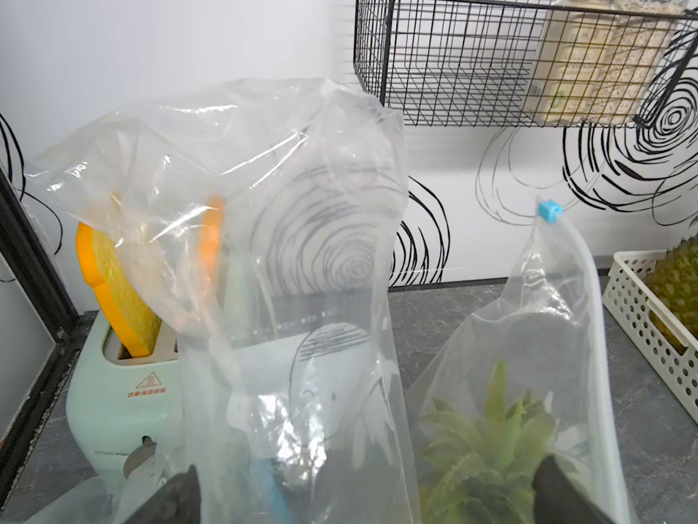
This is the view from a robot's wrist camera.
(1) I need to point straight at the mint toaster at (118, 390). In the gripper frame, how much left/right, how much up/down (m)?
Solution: 0.172 m to the left, then 0.112 m down.
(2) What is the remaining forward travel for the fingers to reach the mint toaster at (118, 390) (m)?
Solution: 0.149 m.
